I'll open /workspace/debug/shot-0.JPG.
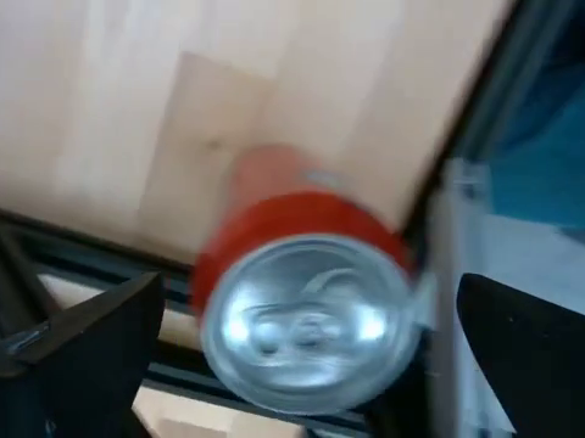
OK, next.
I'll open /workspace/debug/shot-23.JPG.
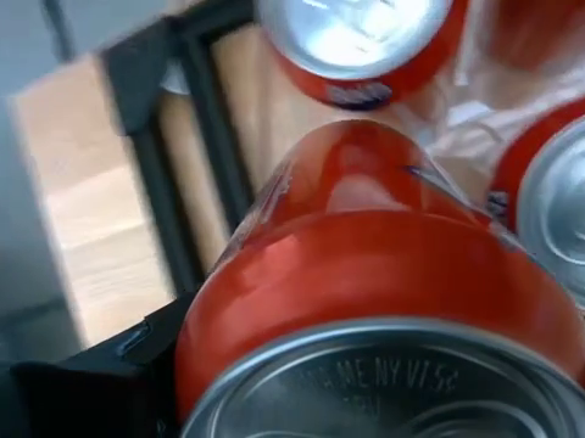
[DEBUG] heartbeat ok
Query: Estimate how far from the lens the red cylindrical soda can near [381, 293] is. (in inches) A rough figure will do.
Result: Roughly 2in.
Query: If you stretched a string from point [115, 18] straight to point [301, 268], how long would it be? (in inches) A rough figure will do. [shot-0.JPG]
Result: Roughly 6in in a straight line.
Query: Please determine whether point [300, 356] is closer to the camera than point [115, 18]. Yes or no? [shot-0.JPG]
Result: yes
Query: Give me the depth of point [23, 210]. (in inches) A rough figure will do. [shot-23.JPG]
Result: 60in or so.
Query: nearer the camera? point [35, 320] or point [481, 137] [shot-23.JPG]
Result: Point [481, 137] is closer to the camera.
